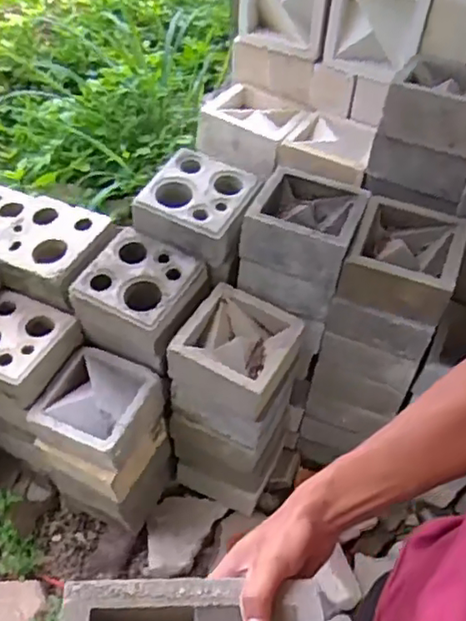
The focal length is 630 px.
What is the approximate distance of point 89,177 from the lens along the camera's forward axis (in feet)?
7.161

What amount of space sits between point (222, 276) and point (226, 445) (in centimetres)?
35.3

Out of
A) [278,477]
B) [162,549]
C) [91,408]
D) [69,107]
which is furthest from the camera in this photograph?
[69,107]

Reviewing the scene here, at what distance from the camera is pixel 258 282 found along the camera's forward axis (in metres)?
1.328

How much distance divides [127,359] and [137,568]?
20.86 inches

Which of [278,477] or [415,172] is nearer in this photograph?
[415,172]

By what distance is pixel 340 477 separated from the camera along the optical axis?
1.709ft

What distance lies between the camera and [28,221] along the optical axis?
1352 millimetres

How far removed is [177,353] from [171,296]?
12.3 centimetres

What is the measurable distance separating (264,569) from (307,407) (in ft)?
3.481

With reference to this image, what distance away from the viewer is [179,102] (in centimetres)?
273.6

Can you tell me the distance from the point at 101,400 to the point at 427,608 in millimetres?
905

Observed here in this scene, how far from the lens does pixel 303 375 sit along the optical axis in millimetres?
1452

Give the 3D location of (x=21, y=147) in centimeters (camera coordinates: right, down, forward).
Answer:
(-72.7, -55.8, 219.5)

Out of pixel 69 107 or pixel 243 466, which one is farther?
pixel 69 107

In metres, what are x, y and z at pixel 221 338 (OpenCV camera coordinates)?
(-0.023, 0.055, 1.246)

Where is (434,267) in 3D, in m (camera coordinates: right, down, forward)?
(0.398, -0.083, 1.244)

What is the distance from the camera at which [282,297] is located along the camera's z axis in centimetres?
133.9

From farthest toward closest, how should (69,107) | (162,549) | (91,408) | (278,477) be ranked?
1. (69,107)
2. (278,477)
3. (162,549)
4. (91,408)

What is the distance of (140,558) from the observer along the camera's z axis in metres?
1.460

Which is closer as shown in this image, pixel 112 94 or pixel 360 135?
pixel 360 135

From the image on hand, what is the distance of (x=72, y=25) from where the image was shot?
8.535ft

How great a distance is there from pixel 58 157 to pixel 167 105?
0.564 m
